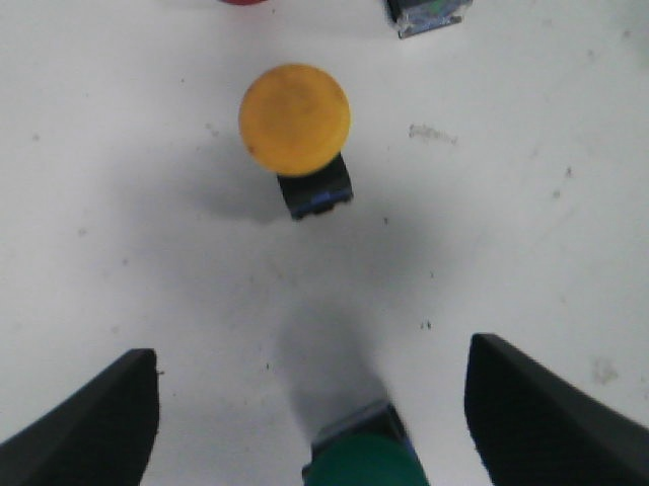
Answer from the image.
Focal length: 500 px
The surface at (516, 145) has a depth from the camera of 237 mm.
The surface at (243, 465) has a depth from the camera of 212 mm.
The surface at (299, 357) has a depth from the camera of 221 mm.
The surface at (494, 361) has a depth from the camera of 94 mm.
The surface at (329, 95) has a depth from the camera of 159 mm.
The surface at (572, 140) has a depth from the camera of 236 mm.
